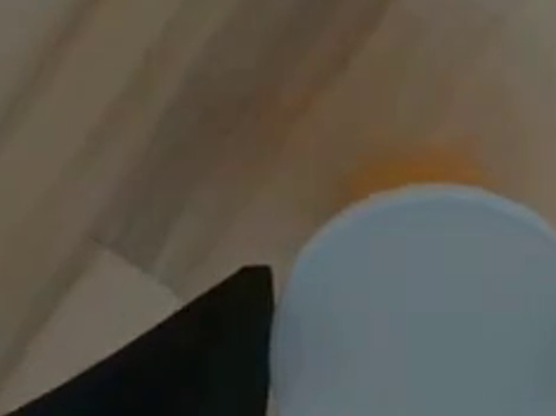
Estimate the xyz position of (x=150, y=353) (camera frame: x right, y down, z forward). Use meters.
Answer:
(-0.013, 0.015, 0.080)

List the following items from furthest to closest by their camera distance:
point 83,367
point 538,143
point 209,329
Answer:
1. point 83,367
2. point 538,143
3. point 209,329

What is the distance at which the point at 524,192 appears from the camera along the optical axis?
0.157 m

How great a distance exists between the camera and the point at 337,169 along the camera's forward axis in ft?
0.532

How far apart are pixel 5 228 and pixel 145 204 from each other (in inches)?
1.24

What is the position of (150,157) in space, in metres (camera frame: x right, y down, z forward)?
(-0.026, -0.011, 0.167)

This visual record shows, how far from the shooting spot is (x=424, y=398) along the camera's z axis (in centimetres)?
9.7

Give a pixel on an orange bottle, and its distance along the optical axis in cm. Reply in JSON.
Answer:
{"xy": [438, 346], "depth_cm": 9.6}

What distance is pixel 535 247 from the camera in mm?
91

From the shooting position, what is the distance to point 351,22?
15.5 centimetres

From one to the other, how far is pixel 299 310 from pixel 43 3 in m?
0.099

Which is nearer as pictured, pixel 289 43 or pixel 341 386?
pixel 341 386

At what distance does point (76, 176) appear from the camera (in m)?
0.170

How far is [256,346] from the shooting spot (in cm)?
9.6

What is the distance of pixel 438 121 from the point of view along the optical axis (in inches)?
6.17

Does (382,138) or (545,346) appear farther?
(382,138)

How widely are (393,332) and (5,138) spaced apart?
10.8cm
